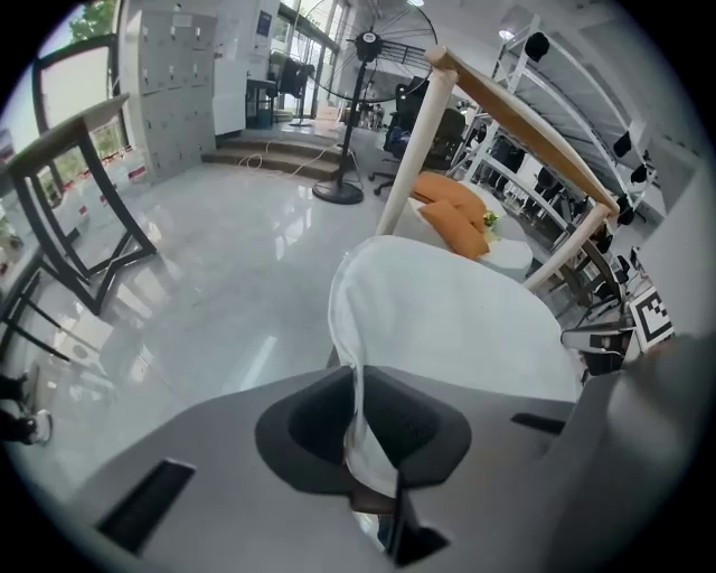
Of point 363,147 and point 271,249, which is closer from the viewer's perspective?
point 271,249

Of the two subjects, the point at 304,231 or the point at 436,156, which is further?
the point at 436,156

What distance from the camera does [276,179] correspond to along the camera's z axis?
128.7 centimetres

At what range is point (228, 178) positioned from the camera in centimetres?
120.1

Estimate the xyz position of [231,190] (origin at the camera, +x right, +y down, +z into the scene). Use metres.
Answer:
(-0.998, -0.718, 1.066)

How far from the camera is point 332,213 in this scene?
1.082 meters

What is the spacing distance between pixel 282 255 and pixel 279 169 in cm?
123.9

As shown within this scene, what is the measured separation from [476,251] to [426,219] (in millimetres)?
291

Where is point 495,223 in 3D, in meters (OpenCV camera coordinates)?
(0.951, -0.400, 0.945)

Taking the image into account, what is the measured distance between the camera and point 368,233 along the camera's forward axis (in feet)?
3.355

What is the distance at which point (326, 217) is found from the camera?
1036 millimetres

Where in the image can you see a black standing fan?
(364,68)

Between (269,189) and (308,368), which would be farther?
(269,189)

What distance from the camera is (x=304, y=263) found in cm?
75.6

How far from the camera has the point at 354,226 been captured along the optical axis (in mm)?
1031

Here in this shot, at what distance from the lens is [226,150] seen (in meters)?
1.482

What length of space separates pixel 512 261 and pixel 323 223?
111.2 cm

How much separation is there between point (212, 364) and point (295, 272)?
470 mm
